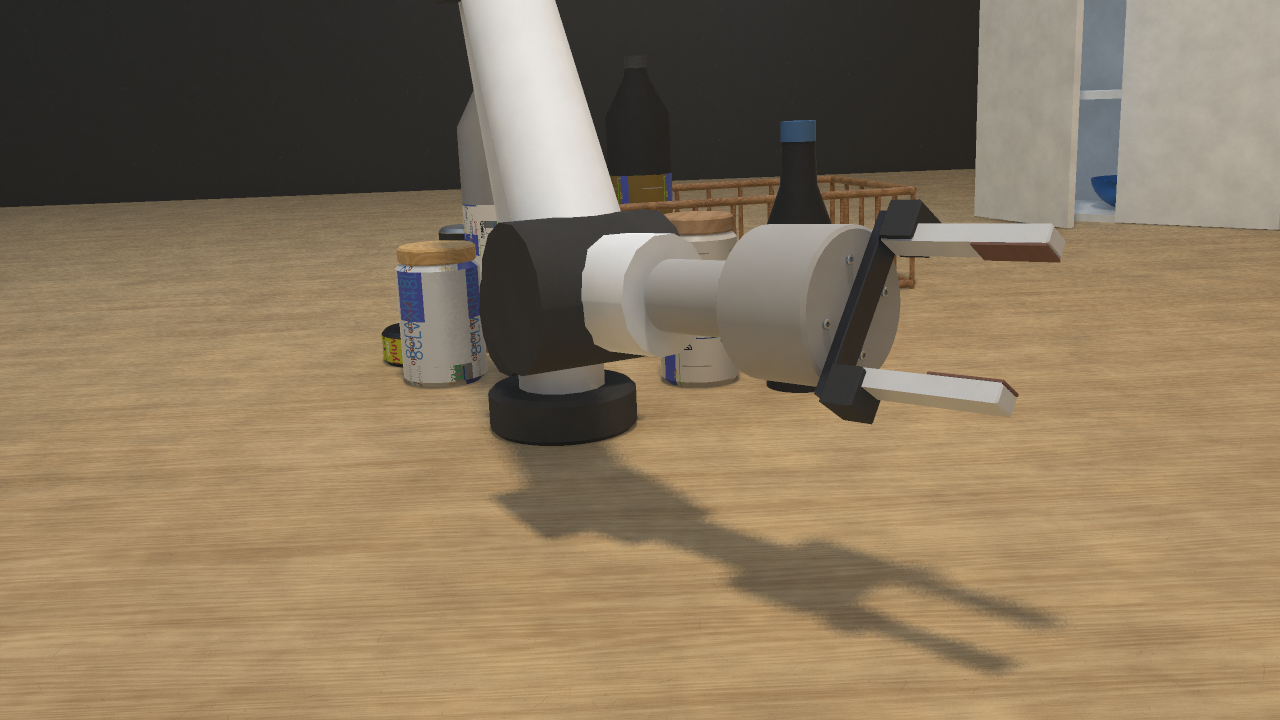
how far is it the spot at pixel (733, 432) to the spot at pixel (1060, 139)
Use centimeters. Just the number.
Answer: 138.6
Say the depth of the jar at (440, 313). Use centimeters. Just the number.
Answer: 104.0
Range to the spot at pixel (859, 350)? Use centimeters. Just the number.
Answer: 53.9
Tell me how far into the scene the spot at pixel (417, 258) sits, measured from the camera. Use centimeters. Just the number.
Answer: 103.4
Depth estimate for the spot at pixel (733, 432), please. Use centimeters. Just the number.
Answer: 88.4
